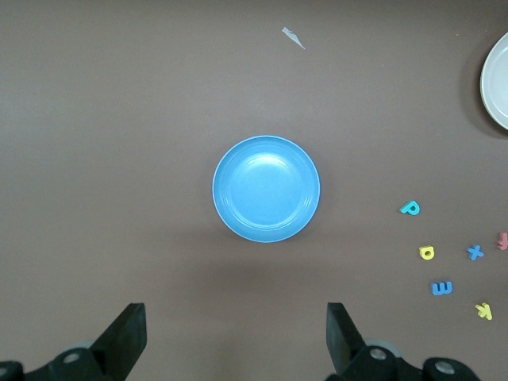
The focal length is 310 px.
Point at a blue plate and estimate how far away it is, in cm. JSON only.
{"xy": [266, 188], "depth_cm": 58.3}
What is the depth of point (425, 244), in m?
0.592
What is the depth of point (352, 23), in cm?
55.2
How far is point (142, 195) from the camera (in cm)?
59.6
